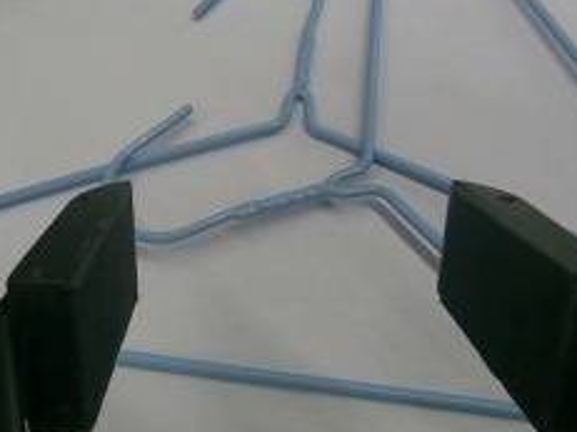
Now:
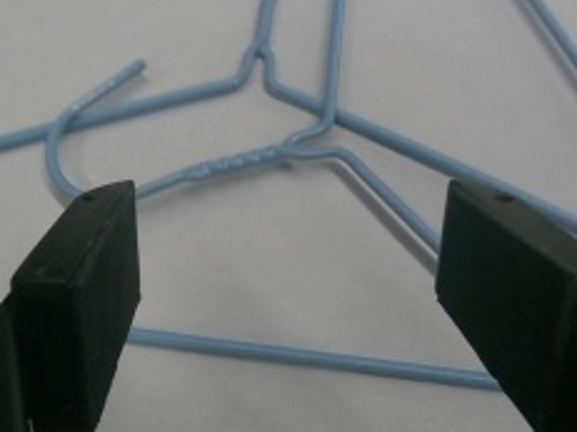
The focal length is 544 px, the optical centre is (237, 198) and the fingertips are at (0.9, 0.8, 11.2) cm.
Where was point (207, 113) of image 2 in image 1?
[252, 154]
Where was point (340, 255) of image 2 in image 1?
[382, 289]
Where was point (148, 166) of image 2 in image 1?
[197, 205]
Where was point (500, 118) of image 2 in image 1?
[534, 154]
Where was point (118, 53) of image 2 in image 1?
[166, 100]
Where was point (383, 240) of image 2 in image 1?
[423, 275]
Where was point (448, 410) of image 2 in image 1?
out of view
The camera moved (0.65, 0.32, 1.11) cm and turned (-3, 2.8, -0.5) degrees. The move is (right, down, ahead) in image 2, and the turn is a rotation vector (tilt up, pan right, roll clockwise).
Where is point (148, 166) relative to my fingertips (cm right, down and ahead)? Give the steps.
Same point in image 1: (197, 205)
Lens distortion: small
Corrected for the turn = (197, 205) rotated by (3, -2.8, 0.5) degrees = (170, 176)
Parallax in x = 170 − 148 = 22 px
Pixels from centre = 170 − 237 = -67 px
Depth = (focal length × move right − pixels from centre × move ahead) / parallax = (544 × 0.65 − (-67) × 1.11) / 22 = (353.6 − (-74.37)) / 22 = 427.97 / 22 = 19.5 cm
Right of the camera = (x − centre x) × depth / focal length = (148 − 237) × 19.5 / 544 = -3.2 cm
Down from the camera = (y − centre y) × depth / focal length = (166 − 198) × 19.5 / 544 = -1.1 cm
Offset = (right, down, depth) − fingertips = (-3.2, -1.1, 19.5) − (0.9, 0.8, 11.2) = (-4.1, -1.9, 8.3) cm
If I closed now, would that point be between the fingertips? no
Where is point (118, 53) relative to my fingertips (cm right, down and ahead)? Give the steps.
Same point in image 1: (166, 100)
Lens distortion: small
Corrected for the turn = (166, 100) rotated by (3, -2.8, 0.5) degrees = (139, 69)
Parallax in x = 139 − 118 = 21 px
Pixels from centre = 139 − 237 = -98 px
Depth = (focal length × move right − pixels from centre × move ahead) / parallax = (544 × 0.65 − (-98) × 1.11) / 21 = (353.6 − (-108.78)) / 21 = 462.38 / 21 = 22.0 cm
Right of the camera = (x − centre x) × depth / focal length = (118 − 237) × 22.0 / 544 = -4.8 cm
Down from the camera = (y − centre y) × depth / focal length = (53 − 198) × 22.0 / 544 = -5.9 cm
Offset = (right, down, depth) − fingertips = (-4.8, -5.9, 22.0) − (0.9, 0.8, 11.2) = (-5.7, -6.7, 10.8) cm
If I closed now, would that point be between the fingertips? no
